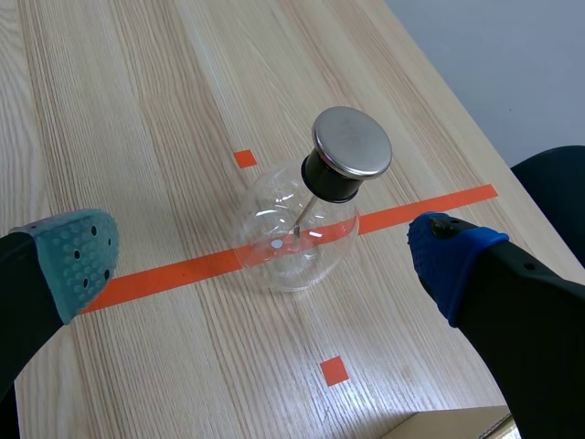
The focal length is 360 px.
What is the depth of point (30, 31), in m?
0.369
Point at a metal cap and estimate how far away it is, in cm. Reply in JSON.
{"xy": [352, 144], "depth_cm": 20.8}
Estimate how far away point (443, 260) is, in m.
0.094
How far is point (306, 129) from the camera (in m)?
0.418
